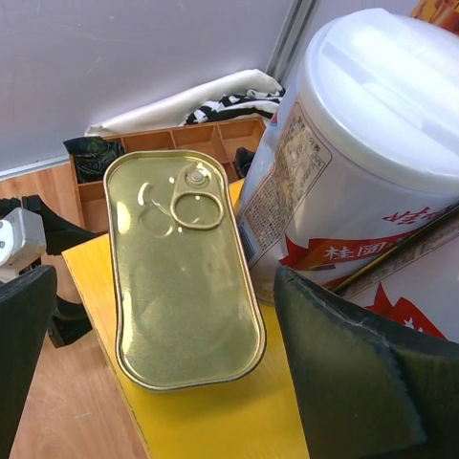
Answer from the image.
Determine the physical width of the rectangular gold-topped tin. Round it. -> I'd put it at 5 cm.
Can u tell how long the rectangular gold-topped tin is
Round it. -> around 10 cm
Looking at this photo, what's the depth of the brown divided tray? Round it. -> Somewhere near 66 cm.
